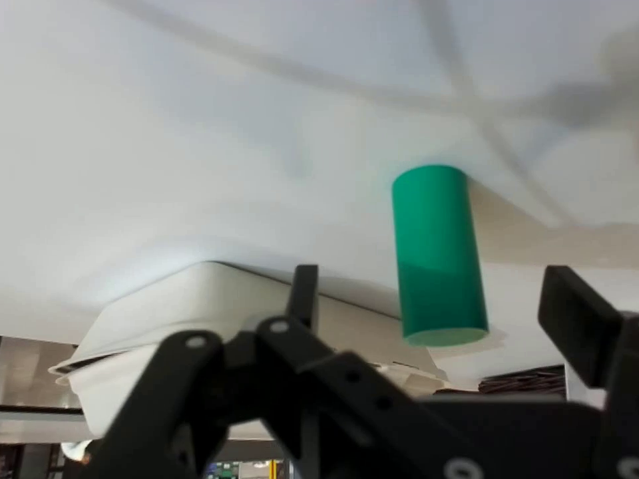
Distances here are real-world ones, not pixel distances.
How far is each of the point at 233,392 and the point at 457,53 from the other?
4.06 inches

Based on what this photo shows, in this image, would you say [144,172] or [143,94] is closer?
[143,94]

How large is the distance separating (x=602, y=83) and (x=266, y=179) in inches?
4.49

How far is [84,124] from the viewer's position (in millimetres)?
154

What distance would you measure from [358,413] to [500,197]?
143mm

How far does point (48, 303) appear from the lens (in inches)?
12.11

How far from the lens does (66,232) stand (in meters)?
0.223

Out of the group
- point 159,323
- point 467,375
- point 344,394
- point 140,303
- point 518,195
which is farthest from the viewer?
point 467,375

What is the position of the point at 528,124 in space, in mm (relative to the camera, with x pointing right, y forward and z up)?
(68, 156, 38)

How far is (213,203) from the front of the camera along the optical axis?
0.201 metres

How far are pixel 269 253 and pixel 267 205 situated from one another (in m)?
0.049

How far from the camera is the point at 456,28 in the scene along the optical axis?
121 mm

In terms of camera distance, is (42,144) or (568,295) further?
(42,144)

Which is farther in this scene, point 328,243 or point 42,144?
point 328,243

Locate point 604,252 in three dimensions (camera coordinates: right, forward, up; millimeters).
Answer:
(152, 256, -7)

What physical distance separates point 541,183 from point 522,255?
7.6 centimetres

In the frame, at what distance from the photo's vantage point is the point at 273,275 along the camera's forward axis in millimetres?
277

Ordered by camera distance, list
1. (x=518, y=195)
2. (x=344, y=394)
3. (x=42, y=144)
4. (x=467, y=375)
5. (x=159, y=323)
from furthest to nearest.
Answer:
(x=467, y=375) > (x=159, y=323) > (x=518, y=195) > (x=42, y=144) > (x=344, y=394)

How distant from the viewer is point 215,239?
9.18 inches

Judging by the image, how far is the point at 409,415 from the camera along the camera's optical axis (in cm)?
8.2

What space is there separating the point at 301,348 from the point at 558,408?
5.4cm

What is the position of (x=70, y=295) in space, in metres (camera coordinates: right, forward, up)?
(-0.148, 0.296, -0.033)

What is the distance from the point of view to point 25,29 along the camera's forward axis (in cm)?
12.1
